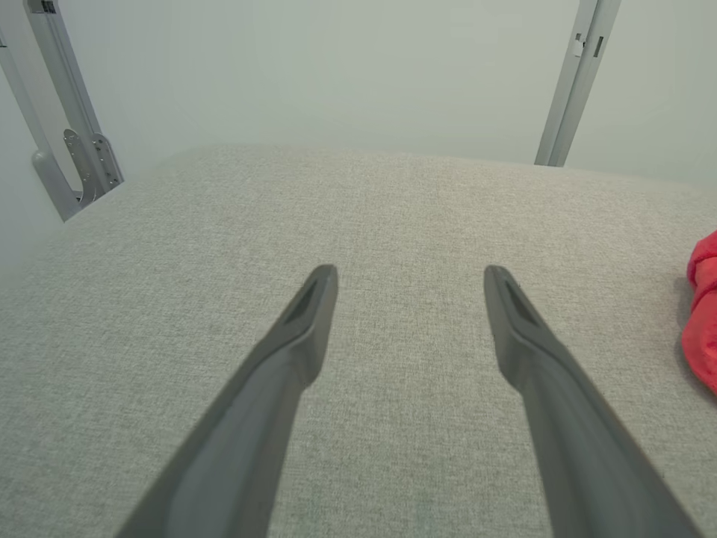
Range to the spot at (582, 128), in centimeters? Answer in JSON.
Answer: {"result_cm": 71}
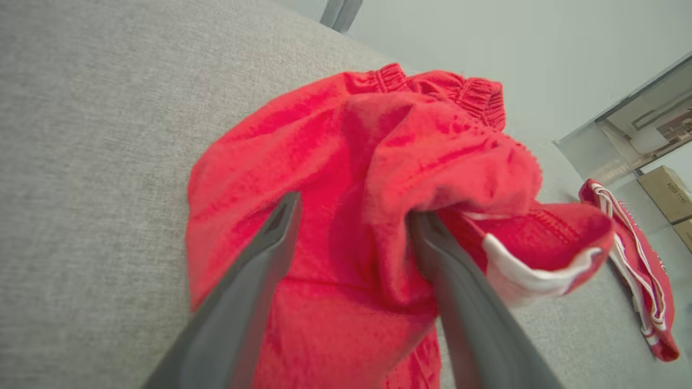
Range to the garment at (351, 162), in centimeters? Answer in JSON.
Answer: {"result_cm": 13}
